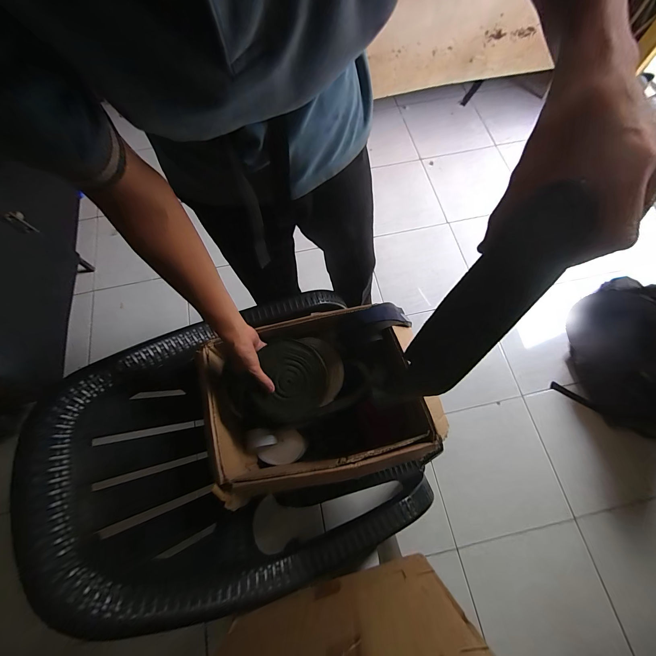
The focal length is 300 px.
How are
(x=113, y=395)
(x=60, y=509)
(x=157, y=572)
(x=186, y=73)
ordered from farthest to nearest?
(x=113, y=395), (x=157, y=572), (x=60, y=509), (x=186, y=73)

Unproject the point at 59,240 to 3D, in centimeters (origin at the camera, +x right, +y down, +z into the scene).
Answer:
(-98.7, -32.1, 110.6)

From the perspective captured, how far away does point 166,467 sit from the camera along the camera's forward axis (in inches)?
22.46

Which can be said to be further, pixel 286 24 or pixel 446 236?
pixel 446 236

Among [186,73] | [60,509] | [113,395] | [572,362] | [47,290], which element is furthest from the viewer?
[572,362]

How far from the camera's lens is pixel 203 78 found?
0.688 feet

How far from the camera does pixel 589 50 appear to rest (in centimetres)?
18.6

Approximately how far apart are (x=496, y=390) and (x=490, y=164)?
1115mm

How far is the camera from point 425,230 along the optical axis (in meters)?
1.388

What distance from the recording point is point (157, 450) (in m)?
0.572

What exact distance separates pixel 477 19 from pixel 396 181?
651mm

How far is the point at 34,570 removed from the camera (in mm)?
381

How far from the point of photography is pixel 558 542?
97.5 cm

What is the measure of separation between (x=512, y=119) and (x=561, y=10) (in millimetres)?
1793

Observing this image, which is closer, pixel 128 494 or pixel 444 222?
pixel 128 494

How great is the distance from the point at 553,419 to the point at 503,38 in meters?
1.596

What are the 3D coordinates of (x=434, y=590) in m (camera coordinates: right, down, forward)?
(0.155, 0.382, 0.438)

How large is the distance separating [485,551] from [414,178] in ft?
5.159

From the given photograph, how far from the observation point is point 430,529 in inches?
38.80

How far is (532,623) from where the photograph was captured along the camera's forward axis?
907mm

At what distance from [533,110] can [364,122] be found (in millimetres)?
1688

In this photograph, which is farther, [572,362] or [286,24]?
[572,362]

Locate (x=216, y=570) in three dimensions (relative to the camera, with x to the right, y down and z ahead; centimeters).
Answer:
(-18.7, 40.5, 50.2)
